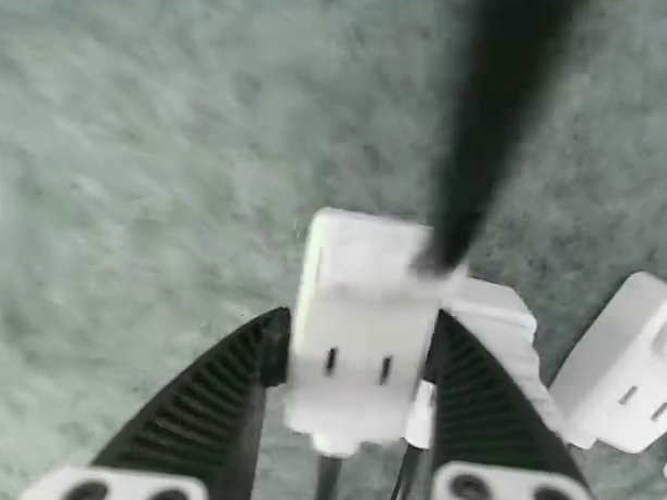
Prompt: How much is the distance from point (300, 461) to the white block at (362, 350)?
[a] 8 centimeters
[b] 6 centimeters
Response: a

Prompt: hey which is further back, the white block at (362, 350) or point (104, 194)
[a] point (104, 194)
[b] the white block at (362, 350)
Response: a

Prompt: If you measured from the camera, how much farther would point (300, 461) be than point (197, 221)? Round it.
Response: 3 centimeters

